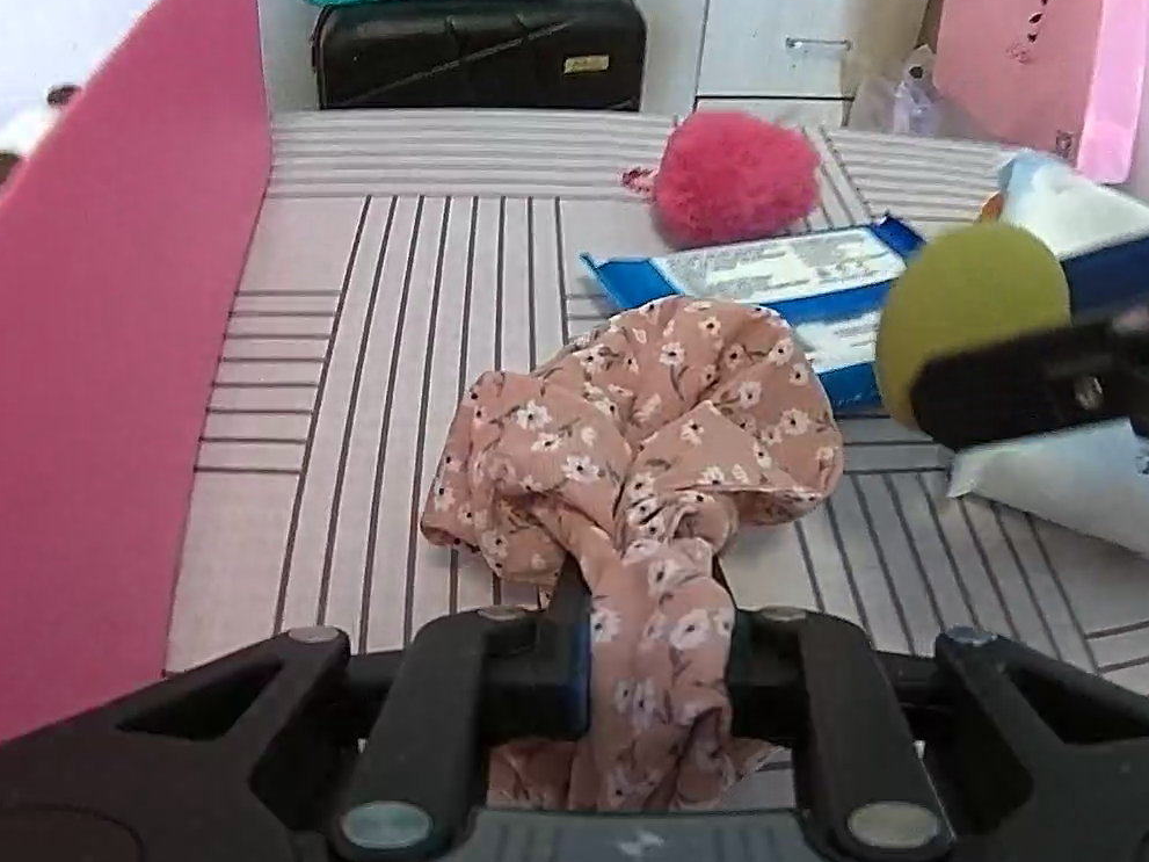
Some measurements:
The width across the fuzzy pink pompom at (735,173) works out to 5.9 centimetres.
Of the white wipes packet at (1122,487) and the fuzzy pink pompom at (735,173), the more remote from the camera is the fuzzy pink pompom.
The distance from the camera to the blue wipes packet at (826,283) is 28.1 centimetres.
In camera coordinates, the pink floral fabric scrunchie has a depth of 16.6 centimetres.
